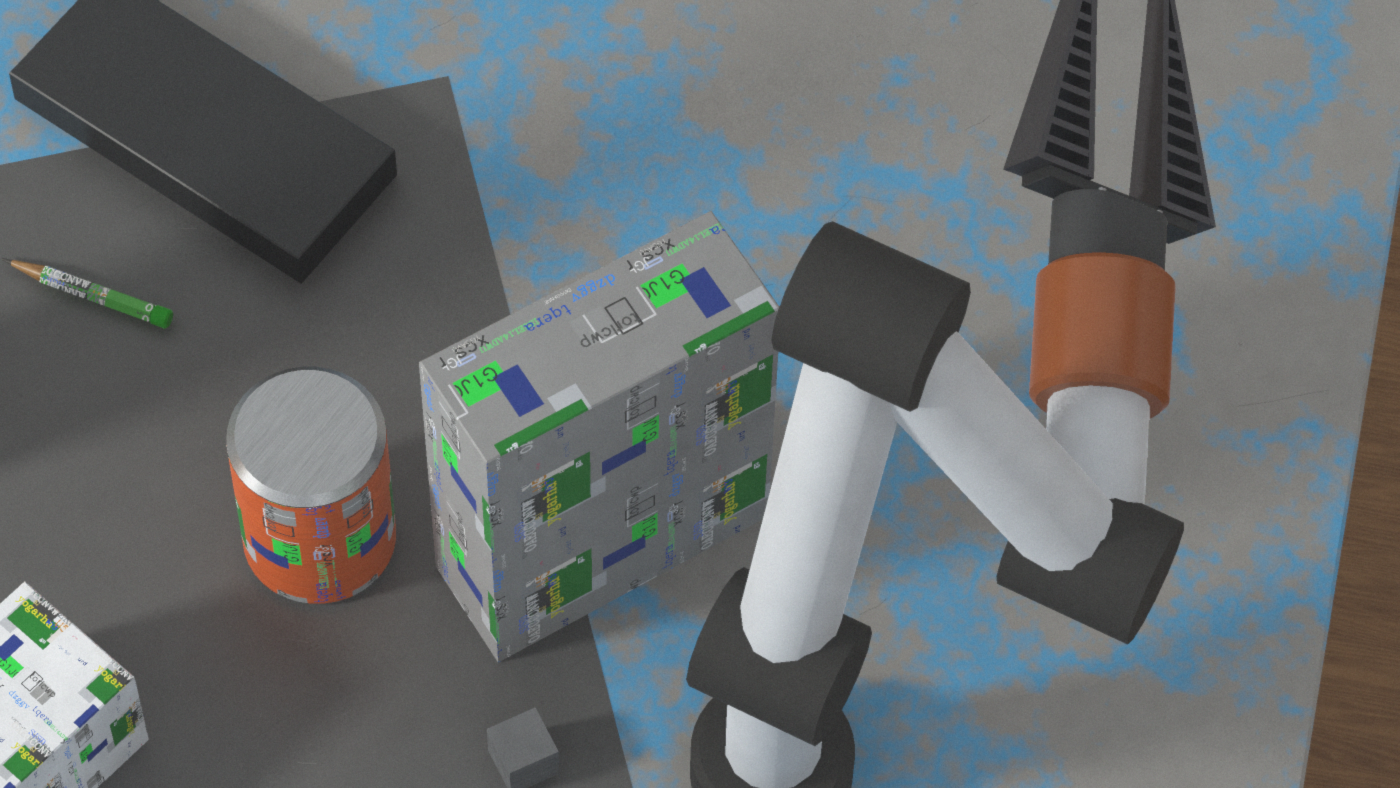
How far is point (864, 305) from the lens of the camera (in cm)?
183.5

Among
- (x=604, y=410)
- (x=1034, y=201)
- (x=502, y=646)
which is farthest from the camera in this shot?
(x=1034, y=201)

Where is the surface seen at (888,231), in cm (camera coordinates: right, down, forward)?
(9.5, -8.2, 226.5)

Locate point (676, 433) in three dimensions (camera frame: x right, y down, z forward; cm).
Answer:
(-1.1, 1.8, 205.1)

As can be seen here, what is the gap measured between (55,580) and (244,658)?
0.10 metres

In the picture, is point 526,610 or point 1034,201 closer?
point 526,610

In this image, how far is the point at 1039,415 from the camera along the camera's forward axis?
2.22m

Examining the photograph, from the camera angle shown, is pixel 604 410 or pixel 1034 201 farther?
pixel 1034 201

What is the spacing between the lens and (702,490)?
2.12 metres

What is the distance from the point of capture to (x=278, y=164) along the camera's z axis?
7.376 ft

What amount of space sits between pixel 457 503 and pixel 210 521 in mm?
176

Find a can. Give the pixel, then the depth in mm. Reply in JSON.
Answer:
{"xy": [312, 484], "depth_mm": 2068}

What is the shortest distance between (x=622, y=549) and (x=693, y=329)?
0.531ft

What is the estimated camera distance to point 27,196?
2268 millimetres

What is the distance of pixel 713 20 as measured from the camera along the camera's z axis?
2.32m

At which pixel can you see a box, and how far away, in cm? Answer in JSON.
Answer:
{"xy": [601, 434], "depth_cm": 200.8}

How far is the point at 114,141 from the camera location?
2255mm

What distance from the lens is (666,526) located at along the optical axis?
212.8cm

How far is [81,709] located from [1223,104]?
671mm
